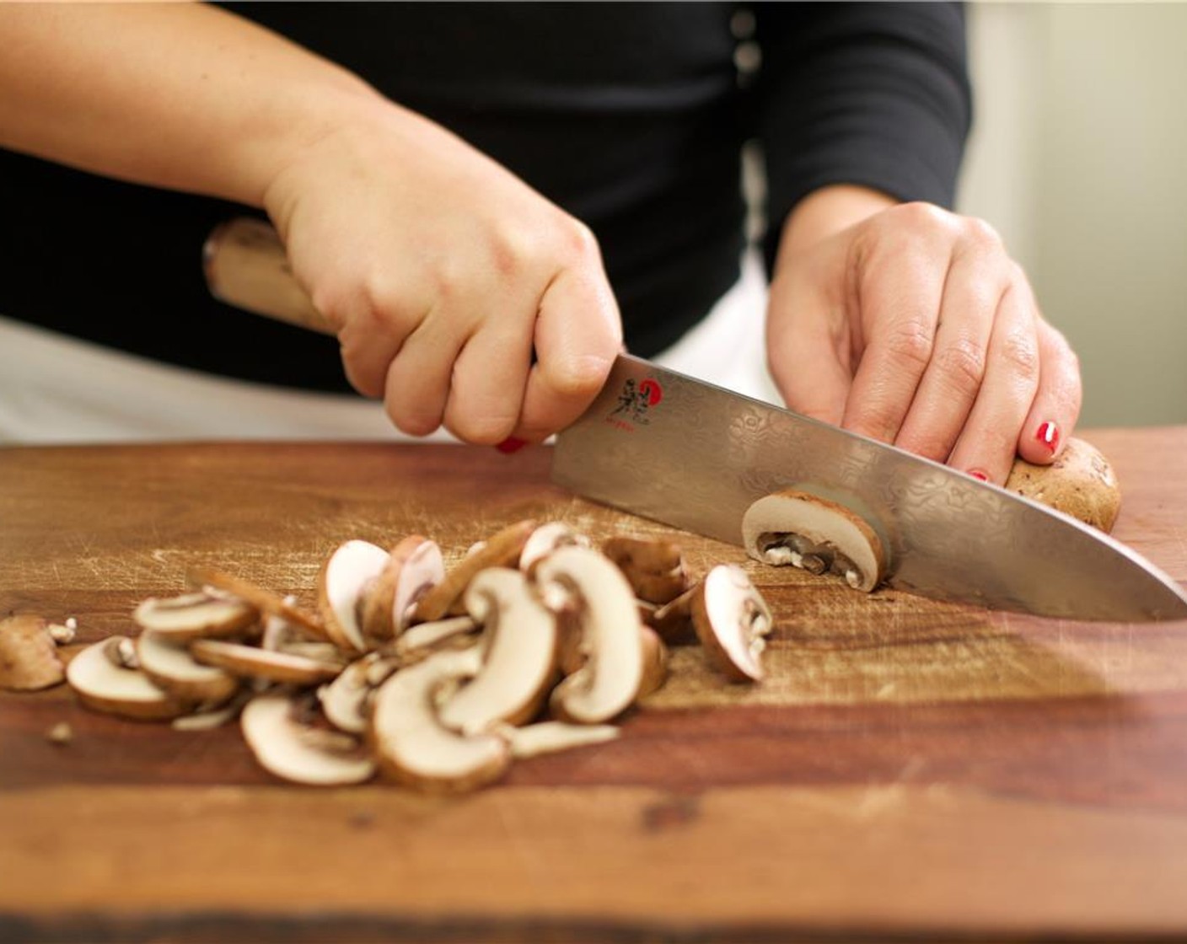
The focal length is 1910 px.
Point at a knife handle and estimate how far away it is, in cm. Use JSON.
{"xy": [256, 275], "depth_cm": 60.7}
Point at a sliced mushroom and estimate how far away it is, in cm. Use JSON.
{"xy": [596, 635], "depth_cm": 46.7}
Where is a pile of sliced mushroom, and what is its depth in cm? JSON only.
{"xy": [427, 654], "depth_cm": 47.4}
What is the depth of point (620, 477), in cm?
57.6
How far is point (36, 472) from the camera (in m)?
0.621
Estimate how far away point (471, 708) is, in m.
0.455
